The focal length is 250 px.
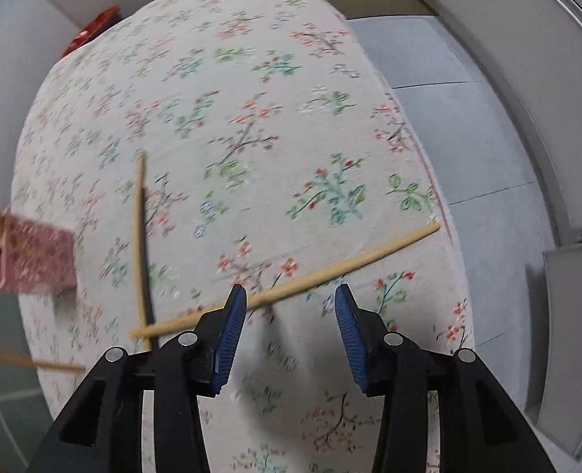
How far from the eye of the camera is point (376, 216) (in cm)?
14.8

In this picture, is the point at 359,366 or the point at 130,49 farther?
the point at 130,49

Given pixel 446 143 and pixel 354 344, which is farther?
pixel 446 143

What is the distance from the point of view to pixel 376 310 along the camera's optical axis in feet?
0.461

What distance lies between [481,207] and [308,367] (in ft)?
1.576

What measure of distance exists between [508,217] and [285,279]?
52.6 cm

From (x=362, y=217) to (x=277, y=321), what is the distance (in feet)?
0.272

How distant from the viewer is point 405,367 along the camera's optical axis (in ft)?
0.209

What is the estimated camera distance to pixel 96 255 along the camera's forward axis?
20.0cm

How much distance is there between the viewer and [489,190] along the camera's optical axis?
16.03 inches

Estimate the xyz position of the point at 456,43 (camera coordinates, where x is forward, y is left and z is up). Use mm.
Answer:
(456, -487, 560)

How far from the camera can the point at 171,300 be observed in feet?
0.566

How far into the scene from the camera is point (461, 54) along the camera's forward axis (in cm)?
45.0

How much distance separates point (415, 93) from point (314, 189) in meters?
0.507

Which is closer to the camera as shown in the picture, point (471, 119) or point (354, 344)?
point (354, 344)

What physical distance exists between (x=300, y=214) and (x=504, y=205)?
1.667ft

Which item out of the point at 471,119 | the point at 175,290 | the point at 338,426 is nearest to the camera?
the point at 338,426

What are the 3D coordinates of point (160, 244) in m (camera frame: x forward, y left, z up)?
(0.182, 0.103, -0.007)

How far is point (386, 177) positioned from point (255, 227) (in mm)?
90

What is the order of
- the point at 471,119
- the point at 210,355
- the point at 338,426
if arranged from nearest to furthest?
the point at 210,355
the point at 338,426
the point at 471,119

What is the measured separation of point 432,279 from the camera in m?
0.134

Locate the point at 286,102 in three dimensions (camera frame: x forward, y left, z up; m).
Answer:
(0.174, 0.003, 0.102)

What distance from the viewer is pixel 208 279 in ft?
0.551
